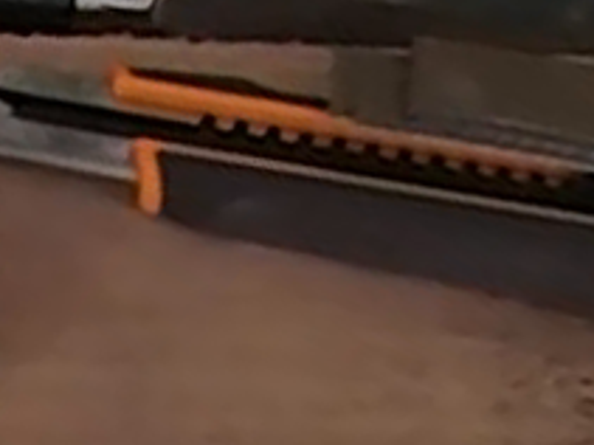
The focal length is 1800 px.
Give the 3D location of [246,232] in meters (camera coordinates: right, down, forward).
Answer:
(-0.010, 0.002, 0.367)

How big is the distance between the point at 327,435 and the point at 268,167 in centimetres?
5.9

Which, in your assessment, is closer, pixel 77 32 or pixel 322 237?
pixel 322 237

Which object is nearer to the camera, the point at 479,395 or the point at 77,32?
the point at 479,395

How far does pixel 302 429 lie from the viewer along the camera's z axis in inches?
13.25

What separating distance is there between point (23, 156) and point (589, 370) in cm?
12.4

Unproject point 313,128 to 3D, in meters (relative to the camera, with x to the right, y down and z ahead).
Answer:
(0.003, -0.019, 0.374)

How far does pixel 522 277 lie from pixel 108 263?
8.4 cm

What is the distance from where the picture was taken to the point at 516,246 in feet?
1.20

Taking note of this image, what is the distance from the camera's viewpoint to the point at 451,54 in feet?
1.27

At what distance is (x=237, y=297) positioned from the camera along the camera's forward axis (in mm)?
358

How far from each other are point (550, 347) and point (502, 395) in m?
0.02

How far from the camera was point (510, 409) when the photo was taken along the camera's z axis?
34.9 centimetres

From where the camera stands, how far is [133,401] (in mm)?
337

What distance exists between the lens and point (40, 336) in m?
0.35

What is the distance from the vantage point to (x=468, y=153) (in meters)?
0.37

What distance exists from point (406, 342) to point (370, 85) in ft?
0.20

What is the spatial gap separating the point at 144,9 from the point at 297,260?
0.09 m

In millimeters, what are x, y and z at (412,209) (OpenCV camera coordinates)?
(23, -2, 363)

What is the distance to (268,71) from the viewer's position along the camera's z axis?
38.6 centimetres
